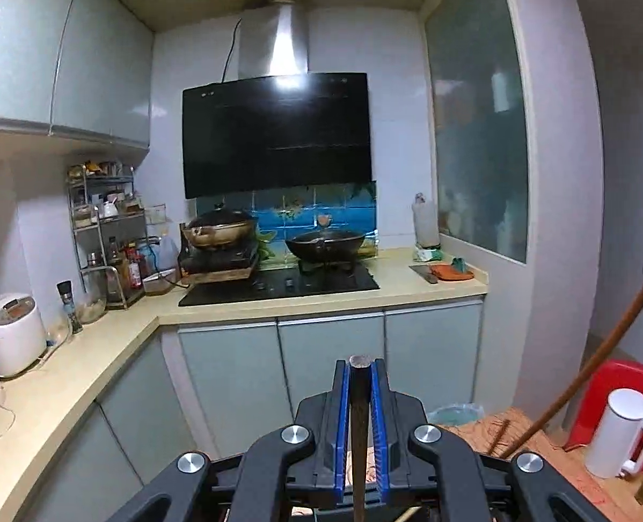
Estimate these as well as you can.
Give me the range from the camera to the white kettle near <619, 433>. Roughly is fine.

Approximately 46cm

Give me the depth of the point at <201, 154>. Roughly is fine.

Approximately 136cm

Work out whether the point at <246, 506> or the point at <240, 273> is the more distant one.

The point at <240, 273>

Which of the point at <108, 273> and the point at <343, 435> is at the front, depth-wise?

The point at <343, 435>

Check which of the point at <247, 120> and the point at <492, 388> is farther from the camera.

The point at <247, 120>

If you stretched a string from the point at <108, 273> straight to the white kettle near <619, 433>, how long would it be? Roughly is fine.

Approximately 172cm

